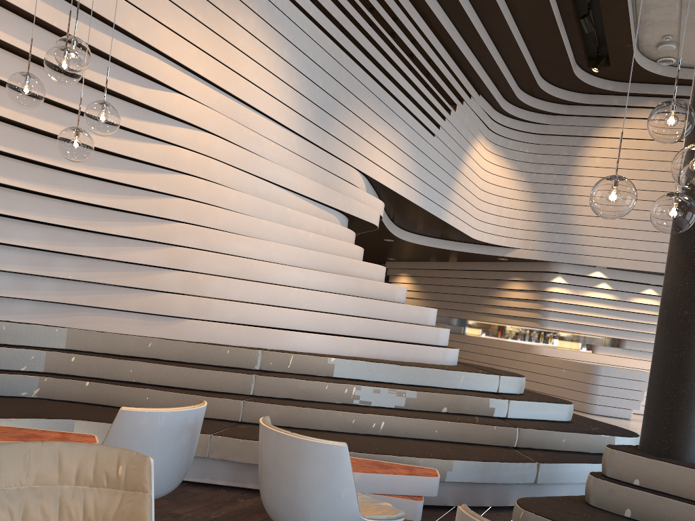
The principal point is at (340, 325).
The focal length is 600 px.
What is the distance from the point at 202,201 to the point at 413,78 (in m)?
4.28

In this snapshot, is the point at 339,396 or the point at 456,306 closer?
the point at 339,396

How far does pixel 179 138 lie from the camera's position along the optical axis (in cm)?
440

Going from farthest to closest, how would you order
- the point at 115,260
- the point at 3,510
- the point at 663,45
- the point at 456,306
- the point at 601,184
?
the point at 456,306 > the point at 663,45 > the point at 115,260 > the point at 601,184 > the point at 3,510

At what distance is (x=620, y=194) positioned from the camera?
2228mm

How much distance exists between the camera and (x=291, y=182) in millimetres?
5550

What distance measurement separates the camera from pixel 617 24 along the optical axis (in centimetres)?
872

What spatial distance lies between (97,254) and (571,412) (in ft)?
13.9

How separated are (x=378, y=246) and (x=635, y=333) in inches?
212

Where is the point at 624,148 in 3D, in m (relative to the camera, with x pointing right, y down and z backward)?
(5.14, -3.20, -10.83)

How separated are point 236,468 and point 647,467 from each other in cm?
254

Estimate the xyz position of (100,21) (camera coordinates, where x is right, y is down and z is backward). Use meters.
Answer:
(-1.48, -1.87, -3.69)

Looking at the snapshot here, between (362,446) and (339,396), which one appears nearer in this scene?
(362,446)

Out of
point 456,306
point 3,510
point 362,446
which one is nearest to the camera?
point 3,510

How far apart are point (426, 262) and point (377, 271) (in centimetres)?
875

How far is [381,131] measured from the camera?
7.09 metres

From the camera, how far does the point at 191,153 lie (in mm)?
4492

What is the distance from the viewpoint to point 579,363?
36.7 feet

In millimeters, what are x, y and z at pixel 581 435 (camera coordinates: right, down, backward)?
(2015, 921, -5009)

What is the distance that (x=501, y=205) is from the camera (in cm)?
1118

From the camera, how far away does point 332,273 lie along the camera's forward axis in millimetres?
5371

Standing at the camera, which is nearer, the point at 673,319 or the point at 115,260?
the point at 673,319

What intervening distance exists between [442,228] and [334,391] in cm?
617
